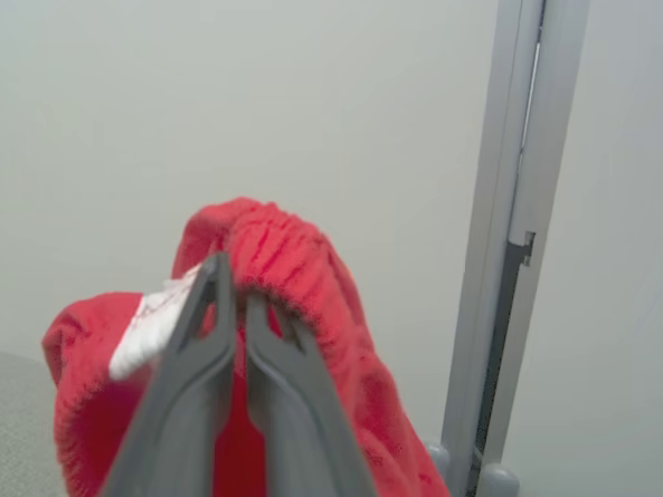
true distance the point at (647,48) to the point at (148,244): 60.3 centimeters
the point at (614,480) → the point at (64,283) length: 78.0 centimeters
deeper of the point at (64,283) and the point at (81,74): The point at (64,283)
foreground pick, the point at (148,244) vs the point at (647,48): The point at (647,48)
